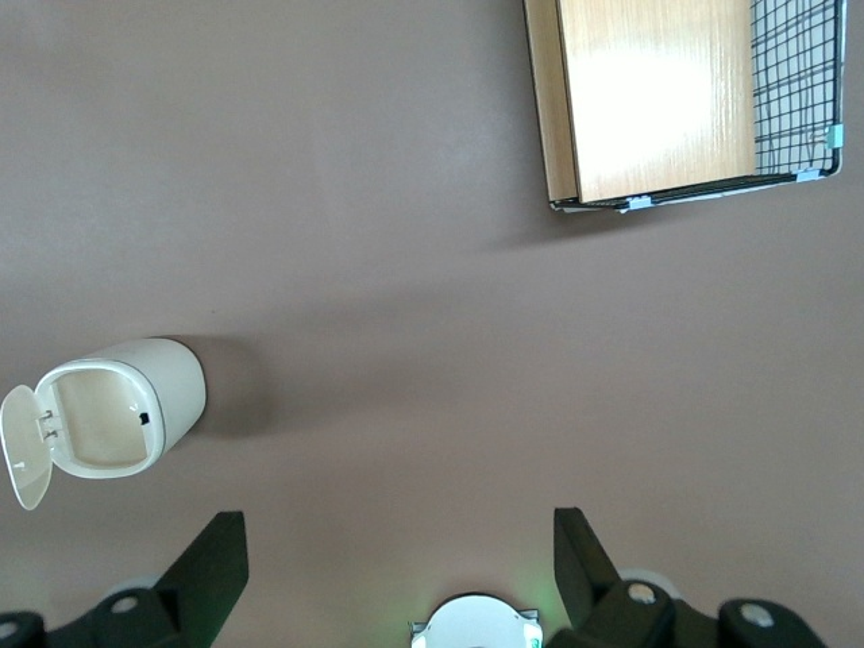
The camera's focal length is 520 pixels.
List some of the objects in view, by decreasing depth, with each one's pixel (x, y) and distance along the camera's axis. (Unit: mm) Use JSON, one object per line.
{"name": "light wooden board", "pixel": [555, 137], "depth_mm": 565}
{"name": "white container with lid", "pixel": [111, 412], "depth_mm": 560}
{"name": "light wooden board", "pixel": [659, 92], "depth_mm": 442}

